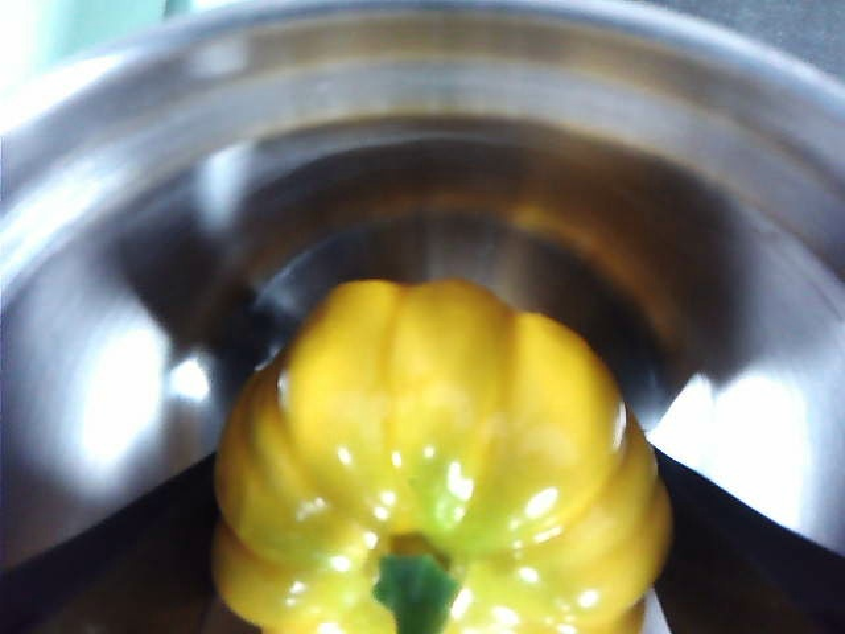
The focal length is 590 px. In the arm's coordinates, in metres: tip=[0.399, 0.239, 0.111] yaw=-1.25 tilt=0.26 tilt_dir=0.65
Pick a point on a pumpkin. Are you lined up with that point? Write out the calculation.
Pumpkin: at (444, 464)
Where the gripper would land: (437, 458)
Offset right in the image ~ 0.004 m
Offset up in the image ~ 0.018 m
Image right, in the arm's axes = (cos(yaw), sin(yaw)) = (cos(-1.25), sin(-1.25)) = (0.315, -0.949)
Image up, in the arm's axes = (-sin(yaw), cos(yaw)) = (0.949, 0.315)
Move = offset right * image right + offset up * image up = 0.004 * (0.315, -0.949) + 0.018 * (0.949, 0.315) = (0.018, 0.002) m
New position = tip + move = (0.399, 0.239) + (0.018, 0.002) = (0.417, 0.241) m
Length of the move = sqrt(0.018**2 + 0.002**2) = 0.018 m
Lined up (within 0.02 m)? 0.018 < 0.02, so yes
